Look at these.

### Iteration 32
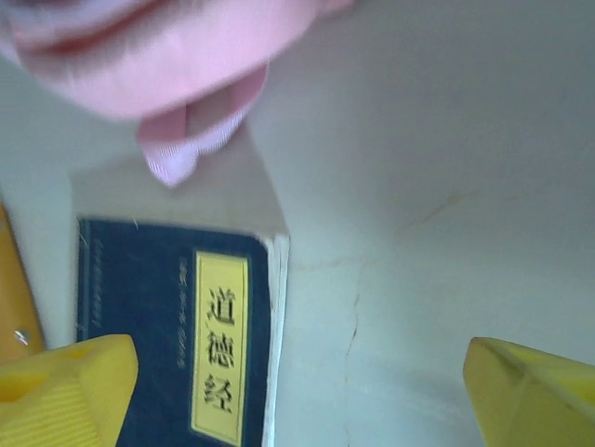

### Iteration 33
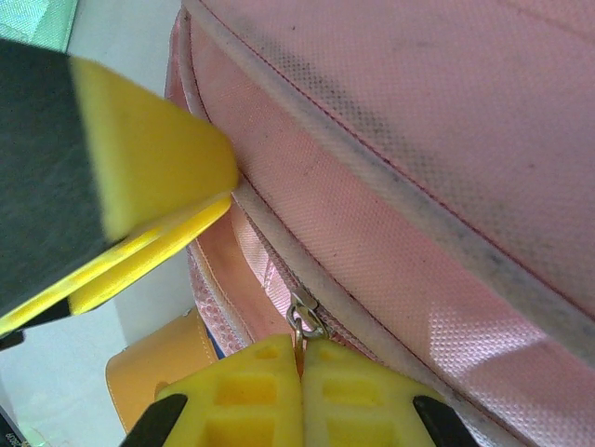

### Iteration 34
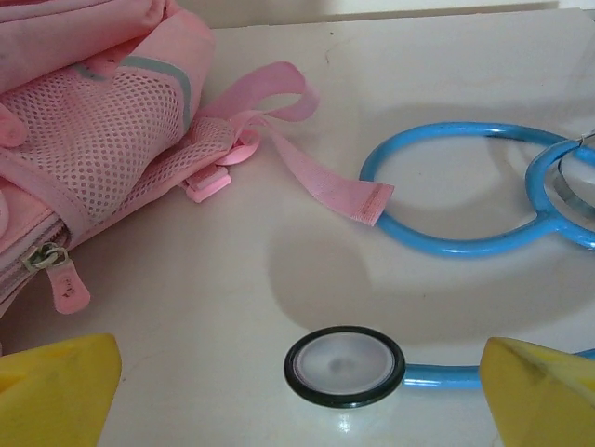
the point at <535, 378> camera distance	74 mm
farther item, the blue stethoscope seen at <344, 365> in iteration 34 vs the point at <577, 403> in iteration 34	The blue stethoscope seen at <344, 365> in iteration 34
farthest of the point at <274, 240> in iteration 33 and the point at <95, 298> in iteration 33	The point at <95, 298> in iteration 33
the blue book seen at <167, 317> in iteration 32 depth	190 mm
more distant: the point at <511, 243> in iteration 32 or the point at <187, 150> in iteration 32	The point at <187, 150> in iteration 32
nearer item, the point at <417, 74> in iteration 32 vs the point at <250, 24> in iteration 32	The point at <250, 24> in iteration 32
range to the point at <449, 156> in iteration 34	230 mm
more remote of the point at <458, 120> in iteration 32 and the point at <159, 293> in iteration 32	The point at <159, 293> in iteration 32
